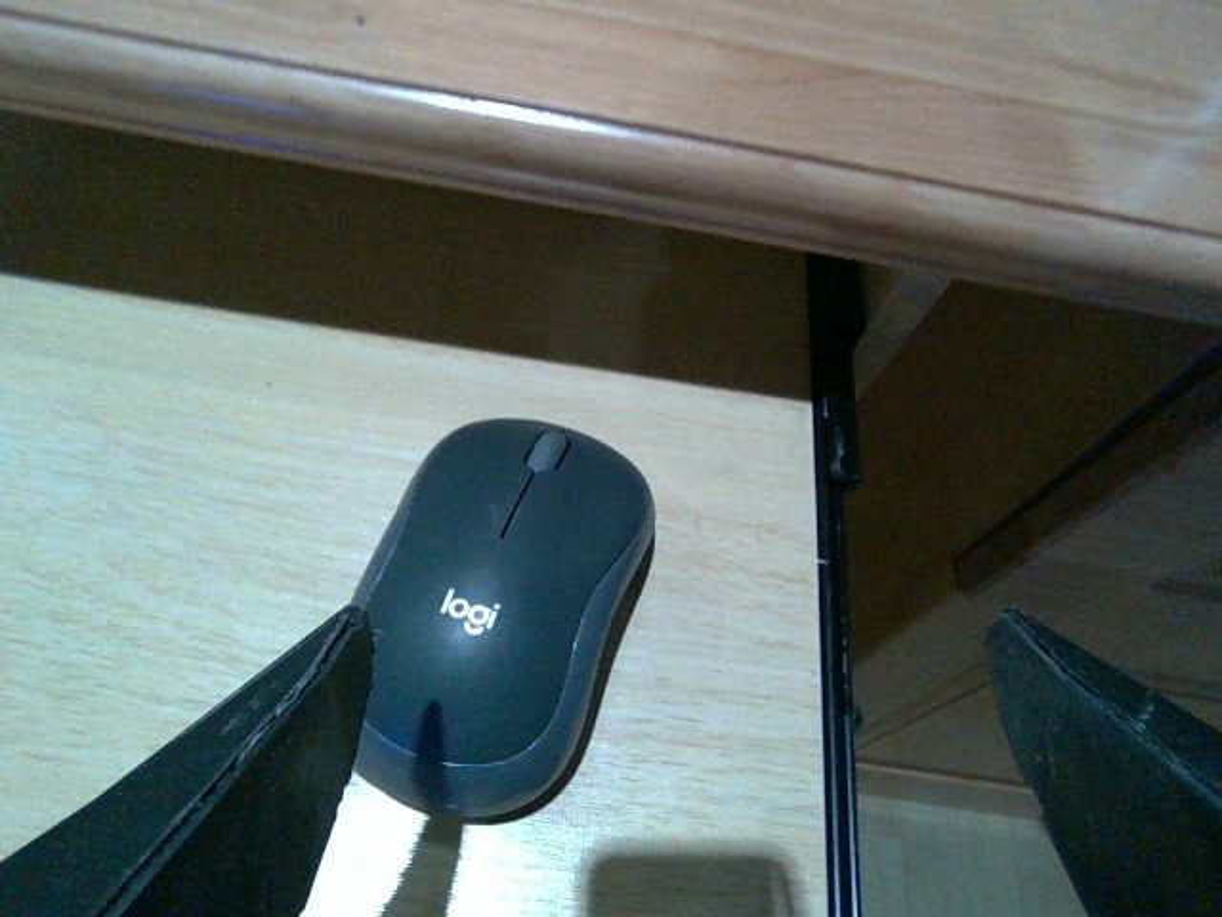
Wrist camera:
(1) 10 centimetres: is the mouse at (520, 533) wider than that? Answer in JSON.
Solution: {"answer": false}
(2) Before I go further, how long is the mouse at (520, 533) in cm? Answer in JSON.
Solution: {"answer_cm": 9.0}
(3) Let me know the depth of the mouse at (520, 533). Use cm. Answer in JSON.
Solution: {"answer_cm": 17.0}
